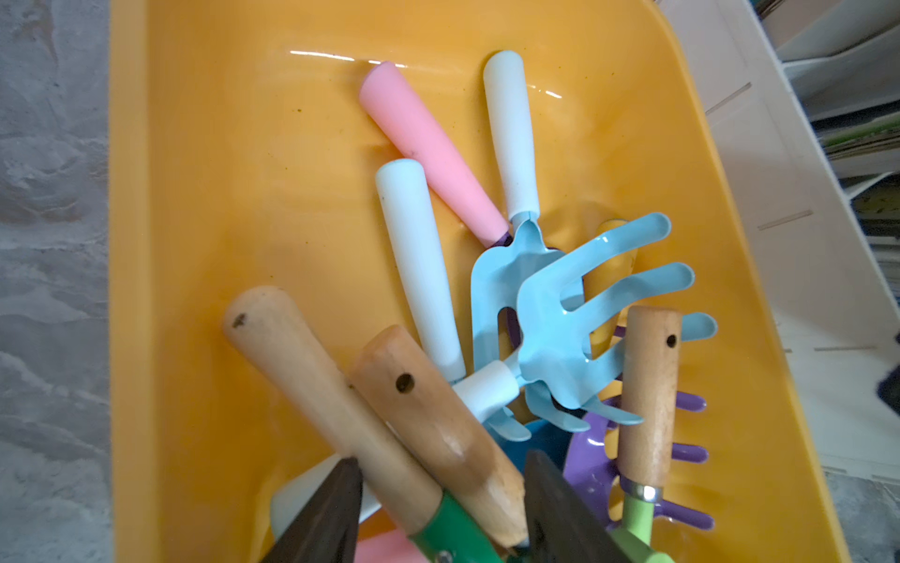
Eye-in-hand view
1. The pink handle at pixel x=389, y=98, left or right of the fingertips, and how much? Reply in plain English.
I'd say 2.4 centimetres to the left.
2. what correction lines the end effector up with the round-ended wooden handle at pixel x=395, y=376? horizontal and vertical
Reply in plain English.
Adjust 1.4 centimetres to the left and 2.4 centimetres up.
